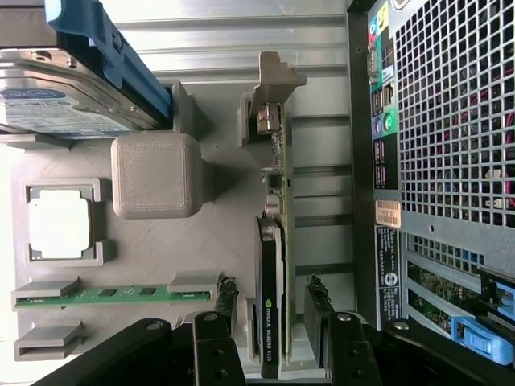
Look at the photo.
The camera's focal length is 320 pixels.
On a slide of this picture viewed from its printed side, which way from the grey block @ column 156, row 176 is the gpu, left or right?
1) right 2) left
1

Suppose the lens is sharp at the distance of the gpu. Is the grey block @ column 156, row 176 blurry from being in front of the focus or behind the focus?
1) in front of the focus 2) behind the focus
1

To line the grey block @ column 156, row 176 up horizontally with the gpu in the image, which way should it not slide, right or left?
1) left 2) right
1

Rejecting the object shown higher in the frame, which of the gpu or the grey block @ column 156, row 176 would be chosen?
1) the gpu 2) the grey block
1

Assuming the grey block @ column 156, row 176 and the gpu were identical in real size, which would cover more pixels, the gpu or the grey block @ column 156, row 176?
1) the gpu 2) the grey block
2

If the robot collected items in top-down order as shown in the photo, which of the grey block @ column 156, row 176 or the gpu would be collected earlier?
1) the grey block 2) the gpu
1

